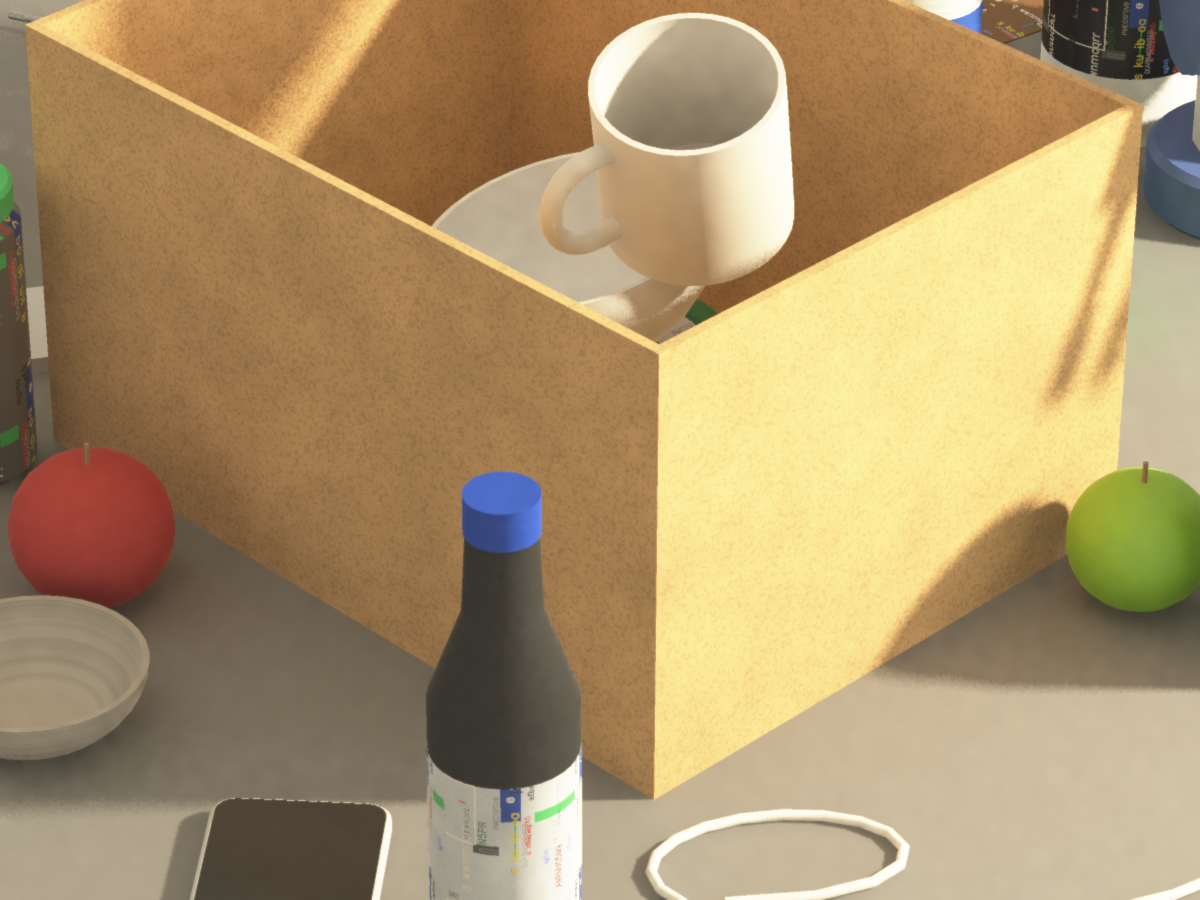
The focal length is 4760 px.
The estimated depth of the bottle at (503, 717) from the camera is 1.81 m.
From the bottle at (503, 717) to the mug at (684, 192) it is 0.33 m.
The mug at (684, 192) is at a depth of 2.05 m.
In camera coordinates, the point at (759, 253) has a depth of 2.09 m.
